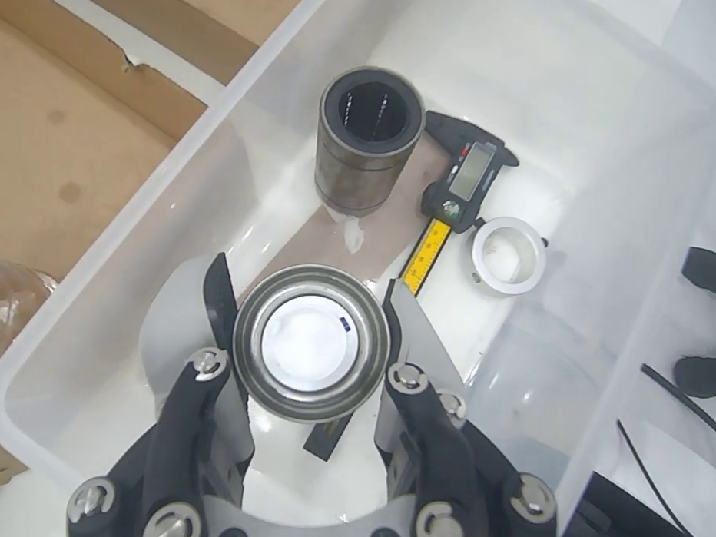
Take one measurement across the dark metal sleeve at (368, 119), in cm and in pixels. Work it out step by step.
True size ≈ 7.8 cm
Opposite edges: (327, 203), (392, 73)
Size in the image = √((392 - 327)² + (203 - 73)²) = 145 px
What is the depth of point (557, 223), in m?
0.245
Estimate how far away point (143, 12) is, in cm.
22.7
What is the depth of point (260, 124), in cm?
17.3
